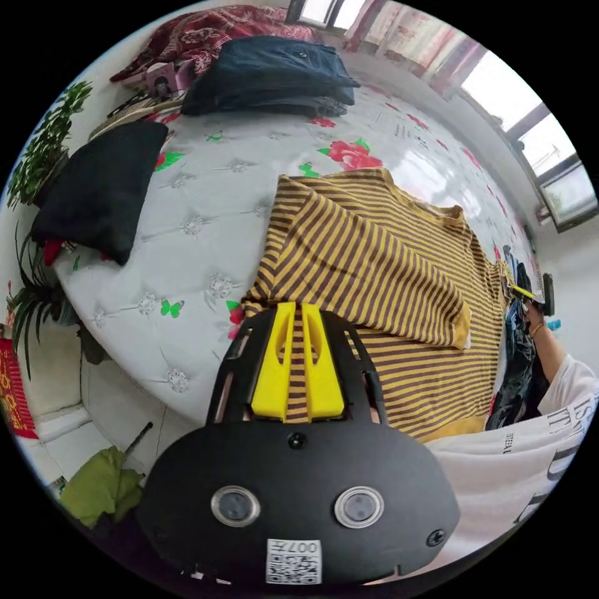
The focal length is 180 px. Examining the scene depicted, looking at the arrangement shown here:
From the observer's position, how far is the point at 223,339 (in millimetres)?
212

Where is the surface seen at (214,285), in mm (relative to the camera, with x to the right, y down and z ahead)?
(-117, -26, 222)

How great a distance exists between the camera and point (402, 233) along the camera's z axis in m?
0.271

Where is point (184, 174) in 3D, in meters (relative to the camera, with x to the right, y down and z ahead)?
(-0.222, -0.248, 0.233)

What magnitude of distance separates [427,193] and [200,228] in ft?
1.653

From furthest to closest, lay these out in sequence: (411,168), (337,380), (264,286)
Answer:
(411,168)
(264,286)
(337,380)

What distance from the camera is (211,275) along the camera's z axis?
223mm

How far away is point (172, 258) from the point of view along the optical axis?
0.215 m

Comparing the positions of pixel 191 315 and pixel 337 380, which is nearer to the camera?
pixel 337 380

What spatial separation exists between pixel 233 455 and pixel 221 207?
300 mm

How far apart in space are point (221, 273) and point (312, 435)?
22.7 centimetres

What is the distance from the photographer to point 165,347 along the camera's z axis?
0.645ft

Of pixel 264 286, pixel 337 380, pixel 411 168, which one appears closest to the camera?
pixel 337 380

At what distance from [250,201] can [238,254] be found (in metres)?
0.095

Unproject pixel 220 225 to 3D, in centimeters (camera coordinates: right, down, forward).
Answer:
(-12.1, -11.9, 23.3)

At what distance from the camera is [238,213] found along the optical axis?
0.240 m

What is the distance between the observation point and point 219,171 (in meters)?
0.244

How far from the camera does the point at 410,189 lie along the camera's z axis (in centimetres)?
30.7

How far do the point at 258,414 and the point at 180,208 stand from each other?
12.71 inches

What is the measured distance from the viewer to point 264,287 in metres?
0.204

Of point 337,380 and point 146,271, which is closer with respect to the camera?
point 337,380

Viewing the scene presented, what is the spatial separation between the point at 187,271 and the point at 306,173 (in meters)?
0.263
